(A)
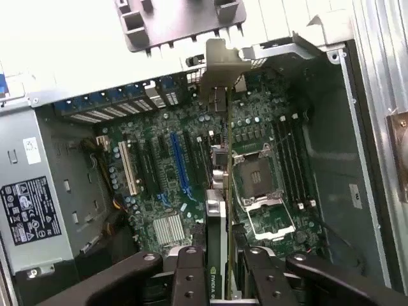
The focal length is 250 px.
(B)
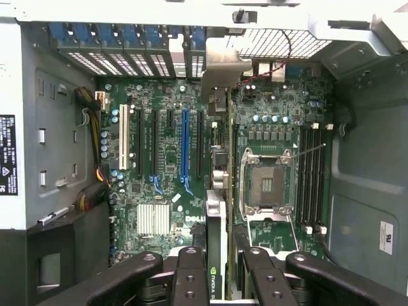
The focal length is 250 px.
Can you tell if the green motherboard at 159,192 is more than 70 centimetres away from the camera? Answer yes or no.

No.

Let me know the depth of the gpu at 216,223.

Around 13.6 centimetres.

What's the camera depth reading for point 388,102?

Around 24.5 centimetres.

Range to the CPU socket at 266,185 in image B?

Around 35.2 centimetres.

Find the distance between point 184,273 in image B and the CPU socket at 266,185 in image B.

Around 28.2 centimetres.

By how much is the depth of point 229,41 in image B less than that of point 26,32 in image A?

15.0 centimetres.

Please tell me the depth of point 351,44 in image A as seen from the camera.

Around 26.0 centimetres.

